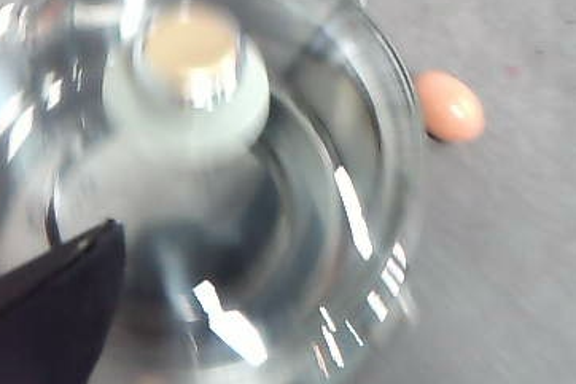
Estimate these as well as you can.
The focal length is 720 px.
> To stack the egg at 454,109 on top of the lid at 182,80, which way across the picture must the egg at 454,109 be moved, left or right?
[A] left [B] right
A
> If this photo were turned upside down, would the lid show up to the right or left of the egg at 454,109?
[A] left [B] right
B
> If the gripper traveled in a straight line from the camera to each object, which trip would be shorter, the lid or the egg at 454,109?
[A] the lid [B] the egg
A
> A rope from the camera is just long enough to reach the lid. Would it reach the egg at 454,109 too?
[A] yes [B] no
B
